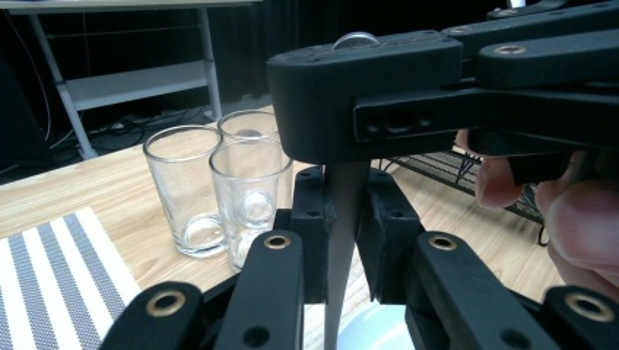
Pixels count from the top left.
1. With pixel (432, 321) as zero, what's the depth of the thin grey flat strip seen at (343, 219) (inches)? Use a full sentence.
Along the optical axis, the thin grey flat strip seen at (343, 219) is offset behind pixel (432, 321) by 1.3 inches.
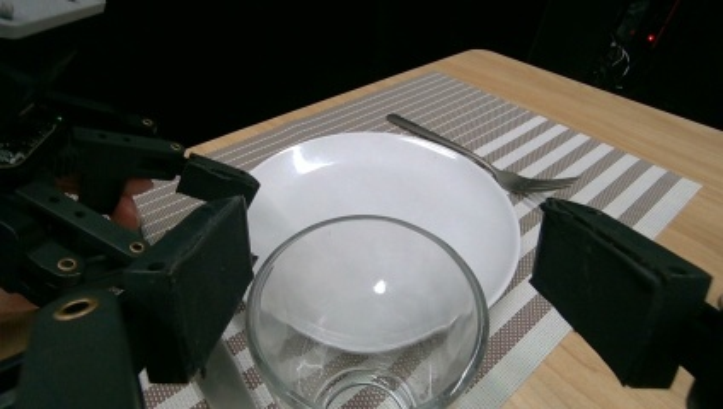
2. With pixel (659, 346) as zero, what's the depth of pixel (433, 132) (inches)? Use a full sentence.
Along the optical axis, pixel (433, 132) is offset behind pixel (659, 346) by 11.3 inches.
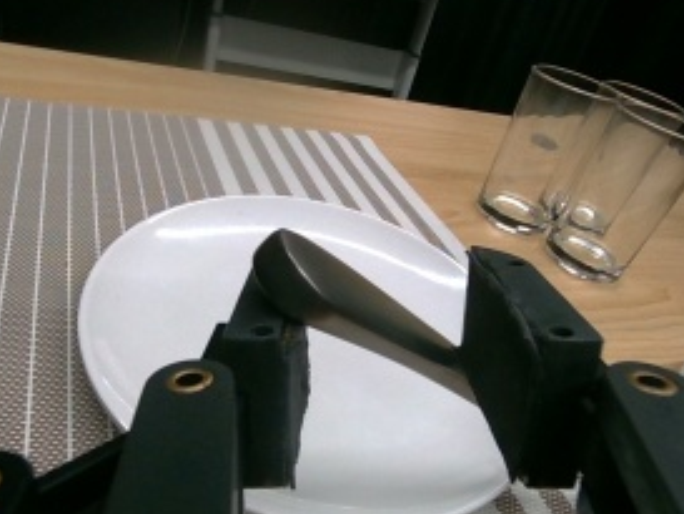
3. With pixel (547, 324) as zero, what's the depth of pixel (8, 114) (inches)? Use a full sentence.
Along the optical axis, pixel (8, 114) is offset behind pixel (547, 324) by 10.7 inches.
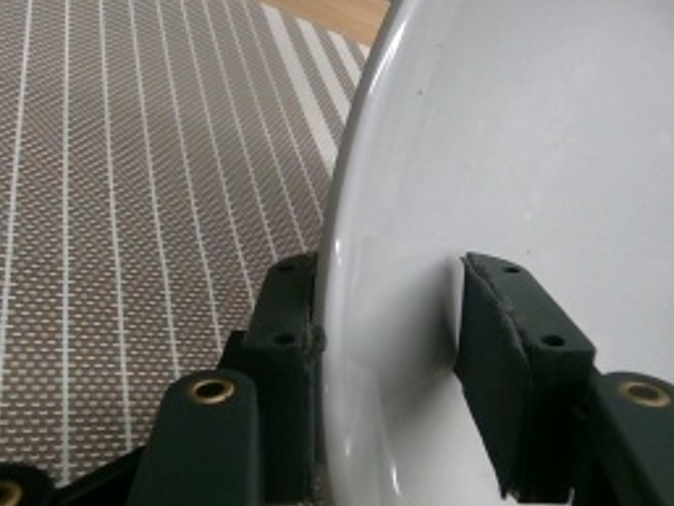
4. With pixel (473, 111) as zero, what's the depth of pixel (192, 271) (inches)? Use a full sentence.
Along the optical axis, pixel (192, 271) is offset behind pixel (473, 111) by 2.7 inches.
